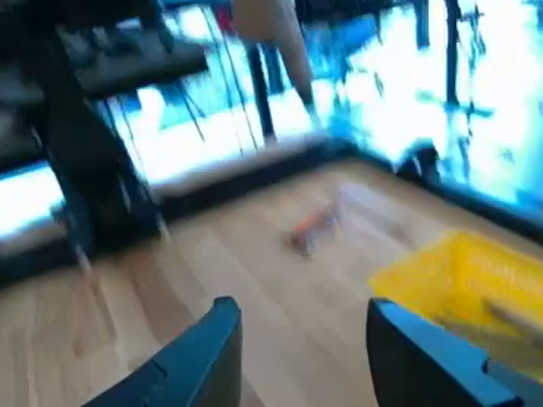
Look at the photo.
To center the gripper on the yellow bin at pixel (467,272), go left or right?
The answer is right.

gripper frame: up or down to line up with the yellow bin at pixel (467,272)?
It's down in the gripper's frame.

